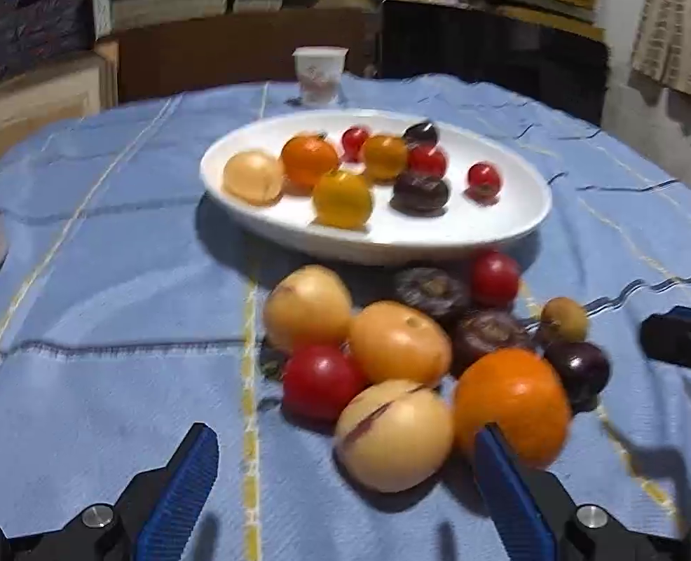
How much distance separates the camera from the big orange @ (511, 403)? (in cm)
roughly 12.9 centimeters
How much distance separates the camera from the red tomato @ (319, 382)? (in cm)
roughly 15.5 centimeters
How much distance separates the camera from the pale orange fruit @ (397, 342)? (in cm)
roughly 16.5 centimeters
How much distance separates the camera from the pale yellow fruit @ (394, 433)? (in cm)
roughly 13.0 centimeters
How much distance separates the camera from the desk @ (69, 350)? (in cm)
roughly 18.9 centimeters
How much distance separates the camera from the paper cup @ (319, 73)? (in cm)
roughly 54.7 centimeters
